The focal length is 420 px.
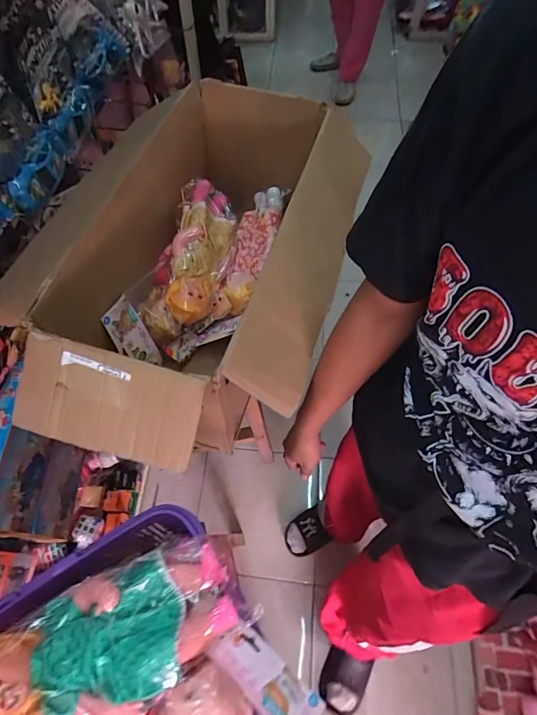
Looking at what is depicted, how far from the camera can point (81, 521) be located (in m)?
1.136

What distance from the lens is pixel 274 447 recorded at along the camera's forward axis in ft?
4.616

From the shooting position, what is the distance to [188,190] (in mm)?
887

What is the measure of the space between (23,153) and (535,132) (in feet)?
2.518

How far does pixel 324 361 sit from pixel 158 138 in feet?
1.821

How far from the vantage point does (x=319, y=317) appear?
0.632m

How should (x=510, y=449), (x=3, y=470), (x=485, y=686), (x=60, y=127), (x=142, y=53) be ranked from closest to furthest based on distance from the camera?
(x=510, y=449)
(x=3, y=470)
(x=60, y=127)
(x=142, y=53)
(x=485, y=686)

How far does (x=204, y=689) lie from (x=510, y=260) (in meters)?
0.515

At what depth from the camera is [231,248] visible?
91.0 cm

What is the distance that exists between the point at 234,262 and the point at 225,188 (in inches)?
7.50

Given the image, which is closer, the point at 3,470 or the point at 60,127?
the point at 3,470

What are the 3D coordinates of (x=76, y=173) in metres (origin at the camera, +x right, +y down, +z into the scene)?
(-0.486, -0.465, 1.017)

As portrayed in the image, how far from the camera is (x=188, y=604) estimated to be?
19.93 inches

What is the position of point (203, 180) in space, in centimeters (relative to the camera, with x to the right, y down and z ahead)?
(-14.3, -38.3, 88.7)

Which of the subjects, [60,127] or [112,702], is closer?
[112,702]

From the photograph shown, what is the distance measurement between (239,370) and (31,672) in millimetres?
405

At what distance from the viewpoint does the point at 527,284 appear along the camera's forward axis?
25.3 centimetres

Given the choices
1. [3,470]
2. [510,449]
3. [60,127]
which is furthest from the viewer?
[60,127]

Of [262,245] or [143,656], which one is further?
[262,245]

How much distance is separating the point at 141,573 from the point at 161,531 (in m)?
0.149

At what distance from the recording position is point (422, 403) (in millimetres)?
433

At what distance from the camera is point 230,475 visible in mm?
1454

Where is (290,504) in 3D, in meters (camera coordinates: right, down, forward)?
(0.072, 0.506, 1.465)
